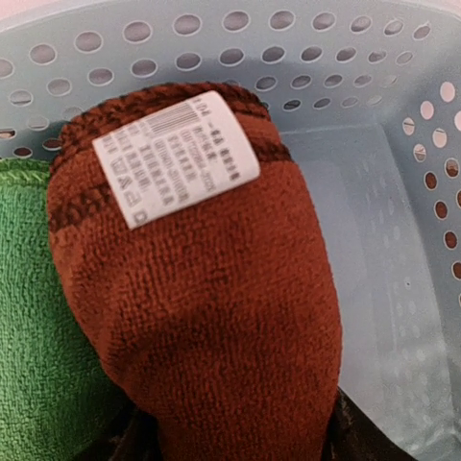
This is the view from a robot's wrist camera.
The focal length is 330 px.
[request] Pushing it away from the image centre, which direction does the green towel @ column 15, row 388 go: right or left?
[reply] left
[request] If this photo were rotated 360 degrees, which side would the green towel @ column 15, row 388 be on, right or left?
[reply] left
